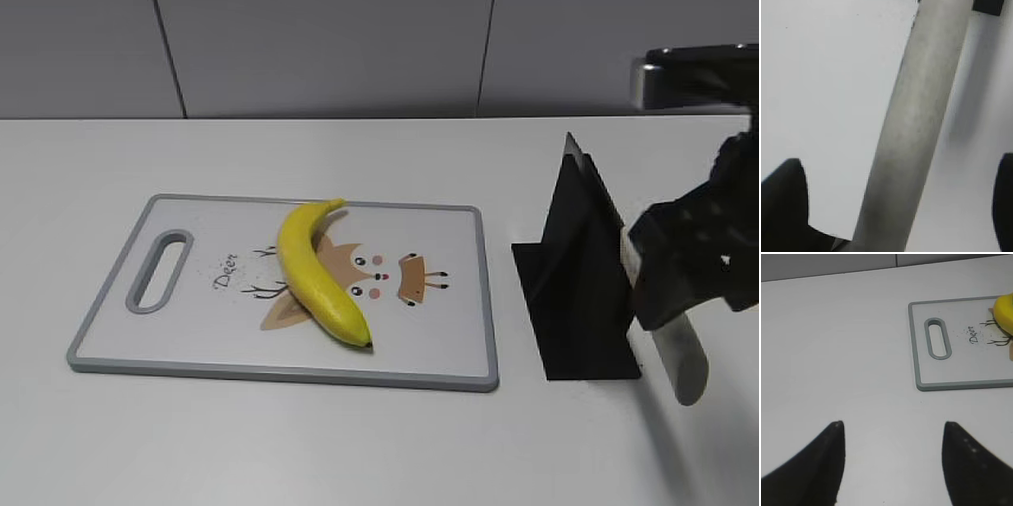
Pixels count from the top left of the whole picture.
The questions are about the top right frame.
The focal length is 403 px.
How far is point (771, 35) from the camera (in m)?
0.271
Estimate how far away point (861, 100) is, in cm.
27.9
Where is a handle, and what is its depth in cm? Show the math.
Position in the image: (917, 98)
Edges: (897, 77), (950, 92)
Size in the image = √((950 - 897)² + (92 - 77)²) = 55 px
Actual size ≈ 1.7 cm
Distance from the camera = focal length × actual size / size in the image = 403 × 1.7 / 55 = 12.5 cm
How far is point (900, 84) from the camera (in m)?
0.123
